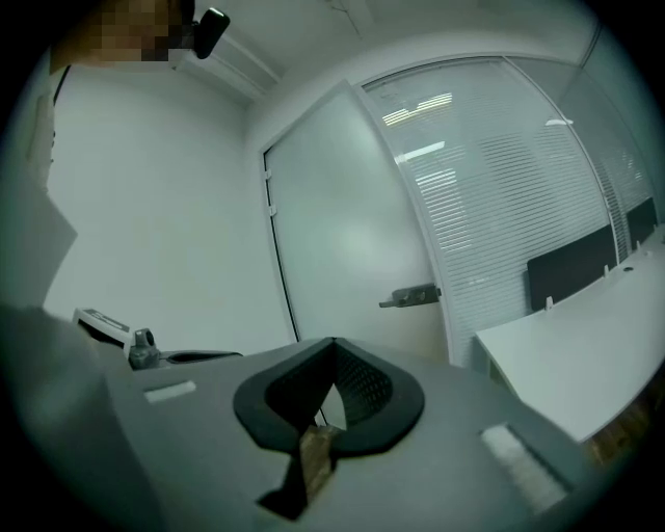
### As seen in the photo, which lies farther from the camera: the spot at pixel [388, 264] or the spot at pixel [310, 195]?
The spot at pixel [310, 195] is further away.

### camera to the spot at pixel [298, 293] distance pls
Estimated at 95.0 cm.

### Quick one: the spot at pixel [220, 219] nearer the lens than the spot at pixel [344, 320]?
no

### i need the depth for the spot at pixel [369, 243]
The camera is 76.1 cm from the spot at pixel [369, 243].

### The spot at pixel [313, 301] is how far from the camera?
I'd estimate 90.3 cm.

### Tell me the distance between the spot at pixel [298, 293] and the spot at pixel [220, 219].
About 77.0 cm.

### What distance separates the spot at pixel [313, 301] from the spot at pixel [388, 264]?
That's roughly 47.5 cm.

